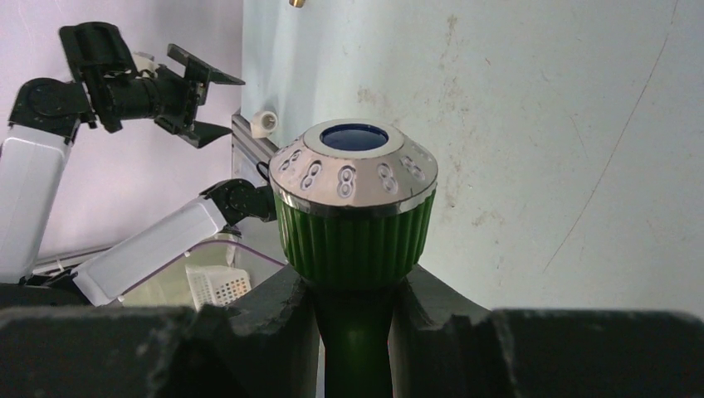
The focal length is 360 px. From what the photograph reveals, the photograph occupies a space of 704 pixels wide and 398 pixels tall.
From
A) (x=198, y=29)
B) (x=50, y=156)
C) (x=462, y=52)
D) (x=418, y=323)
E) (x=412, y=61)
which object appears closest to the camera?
(x=418, y=323)

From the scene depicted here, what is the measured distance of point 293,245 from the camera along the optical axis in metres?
0.079

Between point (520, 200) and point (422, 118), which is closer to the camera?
point (520, 200)

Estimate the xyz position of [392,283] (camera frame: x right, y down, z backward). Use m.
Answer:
(0.009, 0.021, -0.090)

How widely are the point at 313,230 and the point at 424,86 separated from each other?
337 mm

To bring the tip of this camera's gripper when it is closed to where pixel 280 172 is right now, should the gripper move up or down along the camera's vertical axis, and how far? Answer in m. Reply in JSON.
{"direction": "up", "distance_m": 0.023}

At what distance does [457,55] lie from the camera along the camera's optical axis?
336mm

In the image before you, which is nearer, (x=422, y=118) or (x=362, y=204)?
(x=362, y=204)

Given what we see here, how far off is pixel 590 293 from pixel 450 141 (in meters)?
0.181

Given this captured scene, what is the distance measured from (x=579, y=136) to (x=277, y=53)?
19.50 inches

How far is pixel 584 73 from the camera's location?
0.843 ft

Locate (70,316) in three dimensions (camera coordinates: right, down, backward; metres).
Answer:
(-0.028, 0.011, -0.035)

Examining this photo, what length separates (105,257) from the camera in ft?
1.517

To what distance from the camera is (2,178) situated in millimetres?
395

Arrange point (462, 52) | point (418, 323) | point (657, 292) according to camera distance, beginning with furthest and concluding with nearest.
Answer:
point (462, 52), point (657, 292), point (418, 323)

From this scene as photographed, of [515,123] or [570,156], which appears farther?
[515,123]

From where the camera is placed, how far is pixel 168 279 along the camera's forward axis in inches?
40.85

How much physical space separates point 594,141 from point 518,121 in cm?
6.1

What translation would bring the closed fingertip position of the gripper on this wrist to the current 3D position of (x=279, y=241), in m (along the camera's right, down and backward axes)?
(-0.156, 0.070, -0.595)

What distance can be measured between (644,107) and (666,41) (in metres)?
0.040

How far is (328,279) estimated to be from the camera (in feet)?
0.257

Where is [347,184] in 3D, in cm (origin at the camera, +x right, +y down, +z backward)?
(-0.1, -0.3, -6.7)

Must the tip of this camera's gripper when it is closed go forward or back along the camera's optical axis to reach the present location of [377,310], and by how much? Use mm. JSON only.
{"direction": "back", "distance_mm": 62}

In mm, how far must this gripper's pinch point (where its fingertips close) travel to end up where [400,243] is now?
76

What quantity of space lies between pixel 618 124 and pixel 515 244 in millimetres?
129

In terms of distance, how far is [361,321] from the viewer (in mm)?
88

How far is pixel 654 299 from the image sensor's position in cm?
24.9
